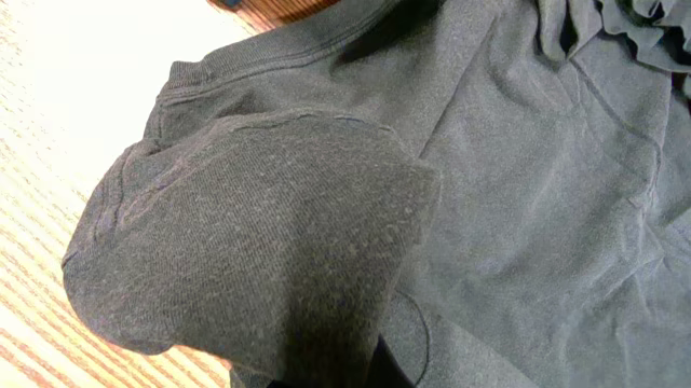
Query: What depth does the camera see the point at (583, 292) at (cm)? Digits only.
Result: 24.7
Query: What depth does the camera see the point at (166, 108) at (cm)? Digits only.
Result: 18.1
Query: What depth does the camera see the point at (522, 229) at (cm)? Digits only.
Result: 23.6
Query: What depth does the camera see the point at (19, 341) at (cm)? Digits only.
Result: 17.6
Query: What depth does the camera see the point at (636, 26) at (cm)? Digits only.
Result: 25.7
